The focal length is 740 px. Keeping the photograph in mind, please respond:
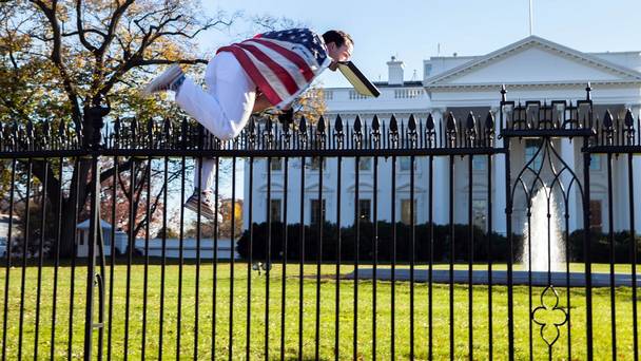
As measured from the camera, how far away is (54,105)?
831 inches

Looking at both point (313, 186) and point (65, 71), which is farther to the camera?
point (313, 186)

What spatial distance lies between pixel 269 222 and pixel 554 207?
2708cm

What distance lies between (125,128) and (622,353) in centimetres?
512

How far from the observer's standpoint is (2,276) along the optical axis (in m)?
18.2

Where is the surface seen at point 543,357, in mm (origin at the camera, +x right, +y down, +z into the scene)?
(1998, 1583, 6656)

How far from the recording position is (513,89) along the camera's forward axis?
42562 mm

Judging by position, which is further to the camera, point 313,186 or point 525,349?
point 313,186

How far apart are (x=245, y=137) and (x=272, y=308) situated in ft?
20.0

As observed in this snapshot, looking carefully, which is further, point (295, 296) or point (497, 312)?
point (295, 296)

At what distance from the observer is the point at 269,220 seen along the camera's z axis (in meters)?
4.58

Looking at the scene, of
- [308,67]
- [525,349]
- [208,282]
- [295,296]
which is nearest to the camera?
[308,67]

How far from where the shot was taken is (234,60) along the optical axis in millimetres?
4352

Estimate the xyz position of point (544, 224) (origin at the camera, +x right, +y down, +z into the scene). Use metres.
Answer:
(8.13, 1.59, 26.97)

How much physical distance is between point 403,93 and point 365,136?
140 feet

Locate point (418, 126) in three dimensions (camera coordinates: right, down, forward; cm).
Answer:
(66, -37, 503)

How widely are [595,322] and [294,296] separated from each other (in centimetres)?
482

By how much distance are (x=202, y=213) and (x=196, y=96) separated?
84 cm

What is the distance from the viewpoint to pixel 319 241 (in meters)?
4.59

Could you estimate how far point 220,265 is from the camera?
2709cm

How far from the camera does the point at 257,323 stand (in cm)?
906

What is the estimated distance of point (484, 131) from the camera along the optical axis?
14.9ft

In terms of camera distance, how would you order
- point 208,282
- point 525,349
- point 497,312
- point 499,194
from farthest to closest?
point 499,194
point 208,282
point 497,312
point 525,349
